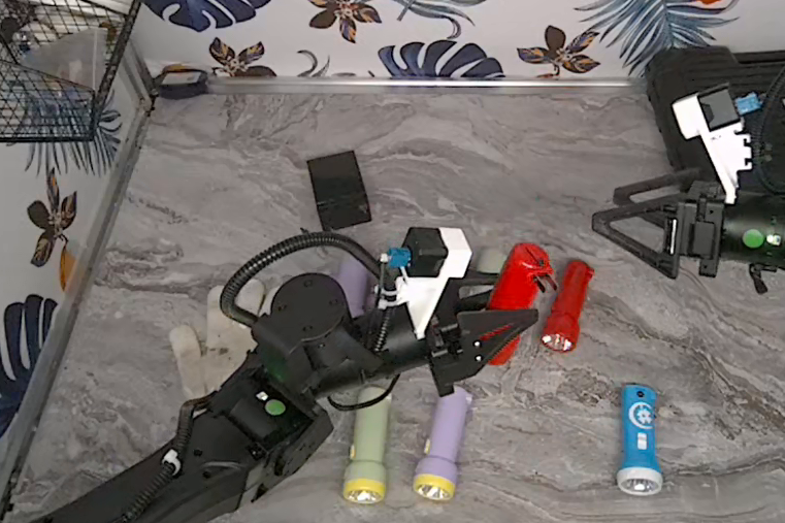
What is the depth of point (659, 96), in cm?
116.0
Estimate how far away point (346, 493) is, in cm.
82.1
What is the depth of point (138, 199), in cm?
110.5
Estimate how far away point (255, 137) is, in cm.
117.7
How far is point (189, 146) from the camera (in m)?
1.17
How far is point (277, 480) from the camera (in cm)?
60.3
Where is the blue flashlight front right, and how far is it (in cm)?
(640, 474), 82.0 cm
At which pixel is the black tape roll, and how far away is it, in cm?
(178, 79), 124.0 cm
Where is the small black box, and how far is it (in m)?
(337, 181), 1.074 m
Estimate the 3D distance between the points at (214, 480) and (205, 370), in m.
0.41
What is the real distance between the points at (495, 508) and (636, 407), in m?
0.19
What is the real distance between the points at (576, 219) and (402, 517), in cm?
45.5
